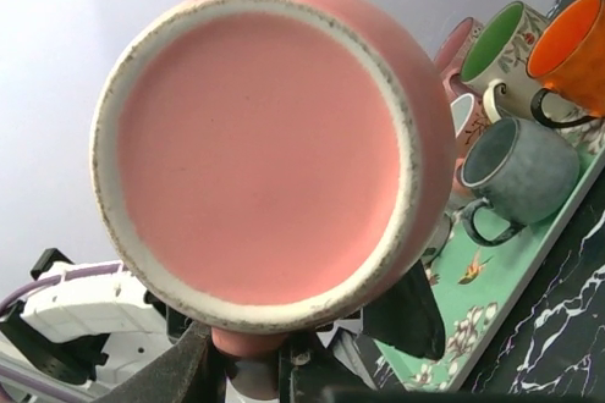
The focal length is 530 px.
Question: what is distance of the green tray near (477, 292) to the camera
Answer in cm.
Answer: Looks like 59 cm.

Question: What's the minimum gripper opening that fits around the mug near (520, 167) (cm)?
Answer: Looks like 12 cm.

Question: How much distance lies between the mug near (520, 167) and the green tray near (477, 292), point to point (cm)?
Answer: Straight line: 16 cm.

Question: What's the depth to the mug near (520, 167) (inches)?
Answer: The mug near (520, 167) sits about 19 in away.

